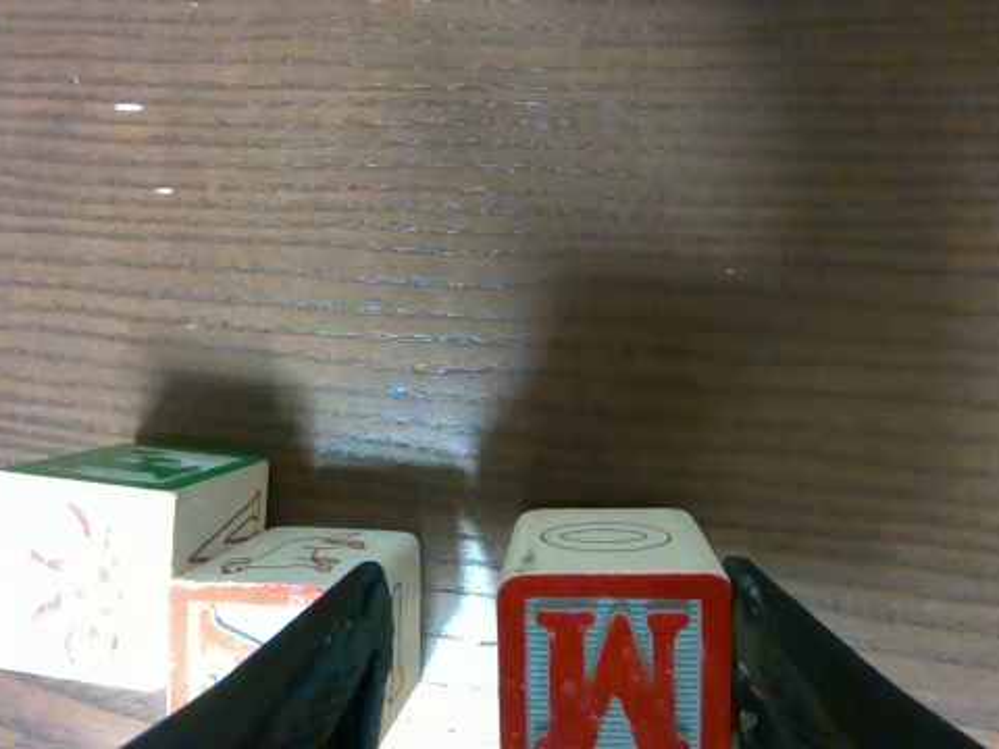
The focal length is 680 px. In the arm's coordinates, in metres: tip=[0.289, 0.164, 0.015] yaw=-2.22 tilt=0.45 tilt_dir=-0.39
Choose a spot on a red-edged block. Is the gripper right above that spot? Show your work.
Red-edged block: at (615, 600)
Where the gripper would land: (539, 619)
Error right in the picture ≈ 0.011 m
Error up in the picture ≈ 0.007 m
Picture right, in the arm's axes = (cos(yaw), sin(yaw)) = (cos(-2.22), sin(-2.22)) = (-0.605, -0.797)
Picture up, in the arm's axes = (-sin(yaw), cos(yaw)) = (0.797, -0.605)
Move = error right × picture right + error up × picture up = 0.011 × (-0.605, -0.797) + 0.007 × (0.797, -0.605) = (-0.001, -0.013) m
Target = tip + move = (0.289, 0.164) + (-0.001, -0.013) = (0.288, 0.151) m
Length of the move = √((-0.001)² + (-0.013)²) = 0.013 m
Lined up (within 0.02 m)? 0.013 < 0.02, so yes
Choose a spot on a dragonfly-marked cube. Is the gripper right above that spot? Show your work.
Dragonfly-marked cube: at (115, 517)
Where the gripper would land: (539, 619)
Error right in the picture ≈ -0.063 m
Error up in the picture ≈ 0.014 m
Picture right, in the arm's axes = (cos(yaw), sin(yaw)) = (cos(-2.22), sin(-2.22)) = (-0.605, -0.797)
Picture up, in the arm's axes = (-sin(yaw), cos(yaw)) = (0.797, -0.605)
Move = error right × picture right + error up × picture up = -0.063 × (-0.605, -0.797) + 0.014 × (0.797, -0.605) = (0.049, 0.042) m
Target = tip + move = (0.289, 0.164) + (0.049, 0.042) = (0.338, 0.206) m
Length of the move = √(0.049² + 0.042²) = 0.065 m
Lined up (within 0.02 m)? 0.065 ≥ 0.02, so no
